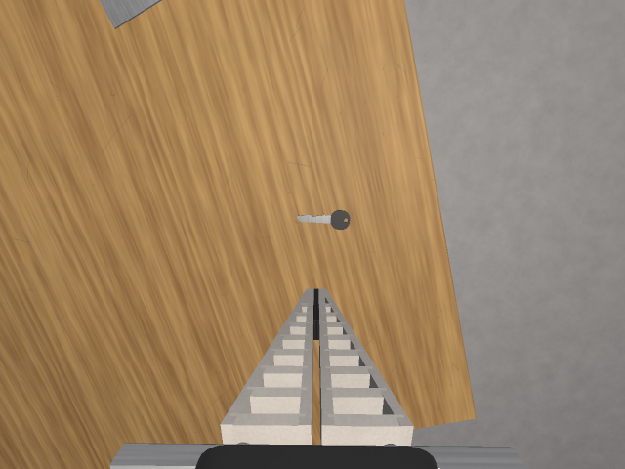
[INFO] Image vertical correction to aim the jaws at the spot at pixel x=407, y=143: Up.
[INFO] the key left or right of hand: Right.
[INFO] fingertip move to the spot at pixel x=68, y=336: Left by 11.1 inches, down by 4.9 inches, forward by 4.9 inches.
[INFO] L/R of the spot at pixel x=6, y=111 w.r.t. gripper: Left.
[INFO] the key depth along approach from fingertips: 4.9 inches.
